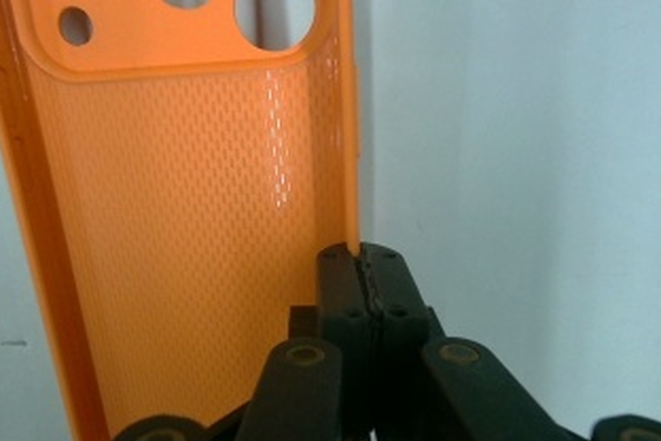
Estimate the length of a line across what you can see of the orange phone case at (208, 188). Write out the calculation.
Real size ≈ 7.0 cm
Opposite edges: (24, 234), (357, 151)
Size in pixels = √((357 - 24)² + (234 - 151)²) = 343 px
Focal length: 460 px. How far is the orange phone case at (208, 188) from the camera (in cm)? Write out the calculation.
Depth = focal length × real size / size in pixels = 460 × 7.0 / 343 = 9.4 cm
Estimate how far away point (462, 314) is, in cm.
13.4
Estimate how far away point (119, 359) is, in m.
0.11
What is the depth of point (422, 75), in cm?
11.9
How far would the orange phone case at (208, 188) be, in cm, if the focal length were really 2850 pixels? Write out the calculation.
Depth = focal length × real size / size in pixels = 2850 × 7.0 / 343 = 58.2 cm
